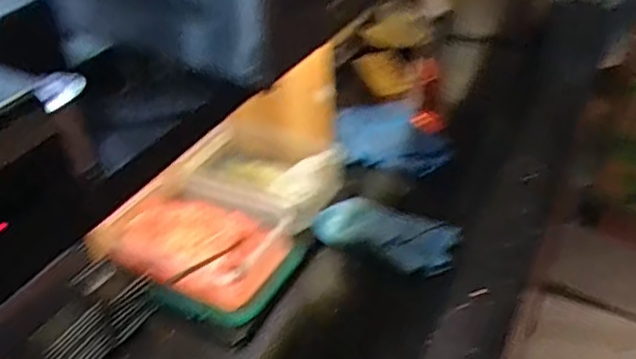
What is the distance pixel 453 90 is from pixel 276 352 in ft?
3.215

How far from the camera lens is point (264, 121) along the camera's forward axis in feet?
3.412

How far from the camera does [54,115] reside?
462 millimetres

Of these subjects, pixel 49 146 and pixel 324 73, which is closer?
pixel 49 146

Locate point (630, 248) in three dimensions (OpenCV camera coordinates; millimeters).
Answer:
(1070, 236, 2048)

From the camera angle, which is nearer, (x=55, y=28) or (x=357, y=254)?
(x=55, y=28)

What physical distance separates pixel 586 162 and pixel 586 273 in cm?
39.4

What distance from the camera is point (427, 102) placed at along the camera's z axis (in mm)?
1169

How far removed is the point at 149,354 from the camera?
79.6 centimetres

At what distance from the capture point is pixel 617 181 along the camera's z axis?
2036 millimetres

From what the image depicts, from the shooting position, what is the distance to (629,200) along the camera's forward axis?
203.5 cm

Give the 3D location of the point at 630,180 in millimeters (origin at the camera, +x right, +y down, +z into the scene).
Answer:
(1051, 2, 2013)

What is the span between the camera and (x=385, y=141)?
1076mm

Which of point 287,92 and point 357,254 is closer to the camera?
point 357,254

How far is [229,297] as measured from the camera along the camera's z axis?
809 millimetres

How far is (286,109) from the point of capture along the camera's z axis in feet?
3.372

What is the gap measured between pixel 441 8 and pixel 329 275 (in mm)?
482

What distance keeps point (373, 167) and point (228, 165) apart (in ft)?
0.848

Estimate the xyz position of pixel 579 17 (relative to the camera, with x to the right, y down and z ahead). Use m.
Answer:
(0.721, -0.447, 1.648)

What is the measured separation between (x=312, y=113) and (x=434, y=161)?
260 mm

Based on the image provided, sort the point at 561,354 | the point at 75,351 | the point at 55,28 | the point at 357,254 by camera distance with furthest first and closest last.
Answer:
the point at 561,354, the point at 357,254, the point at 75,351, the point at 55,28

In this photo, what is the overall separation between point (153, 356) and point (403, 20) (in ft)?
3.180

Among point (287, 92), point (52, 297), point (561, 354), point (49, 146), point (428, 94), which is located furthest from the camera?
point (561, 354)
